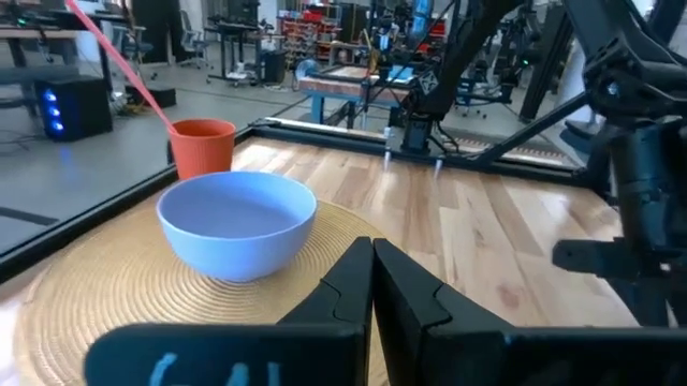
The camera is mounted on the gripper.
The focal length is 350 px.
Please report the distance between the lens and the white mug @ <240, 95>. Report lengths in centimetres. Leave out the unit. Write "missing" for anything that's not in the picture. missing
